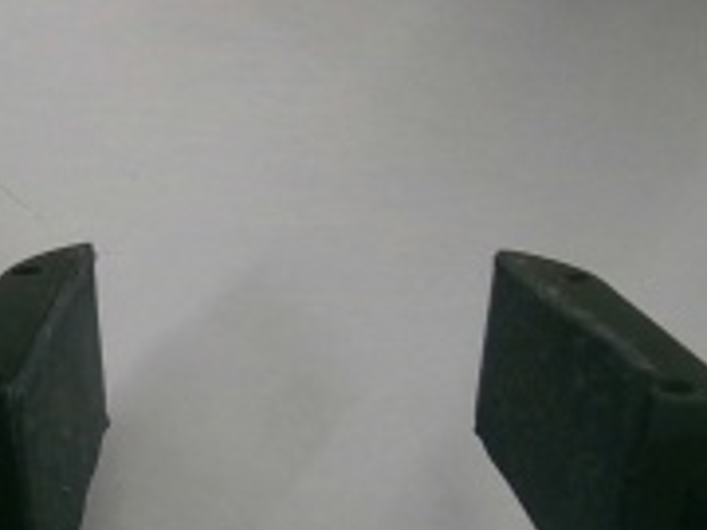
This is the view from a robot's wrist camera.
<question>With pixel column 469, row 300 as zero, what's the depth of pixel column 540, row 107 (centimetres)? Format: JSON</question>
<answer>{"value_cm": 4.0}</answer>
